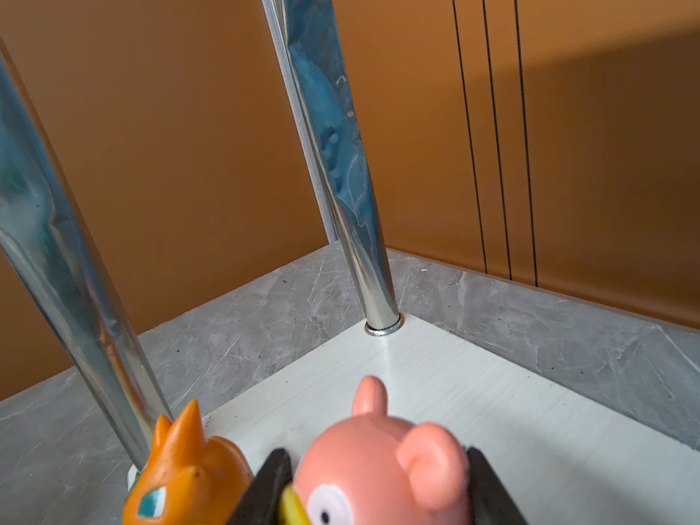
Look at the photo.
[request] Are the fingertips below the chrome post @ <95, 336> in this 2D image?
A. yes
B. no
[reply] A. yes
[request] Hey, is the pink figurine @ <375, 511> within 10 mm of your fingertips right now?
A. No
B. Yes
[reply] A. No
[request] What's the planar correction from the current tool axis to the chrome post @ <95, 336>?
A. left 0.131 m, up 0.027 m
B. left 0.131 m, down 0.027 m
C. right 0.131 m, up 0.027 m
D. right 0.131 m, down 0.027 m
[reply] B. left 0.131 m, down 0.027 m
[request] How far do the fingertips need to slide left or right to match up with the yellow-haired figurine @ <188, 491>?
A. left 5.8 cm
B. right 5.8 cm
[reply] A. left 5.8 cm
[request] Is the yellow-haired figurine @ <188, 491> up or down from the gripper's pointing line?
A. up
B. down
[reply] B. down
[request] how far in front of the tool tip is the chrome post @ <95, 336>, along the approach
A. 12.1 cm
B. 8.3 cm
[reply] B. 8.3 cm
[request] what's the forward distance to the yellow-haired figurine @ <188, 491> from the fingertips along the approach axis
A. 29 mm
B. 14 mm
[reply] B. 14 mm
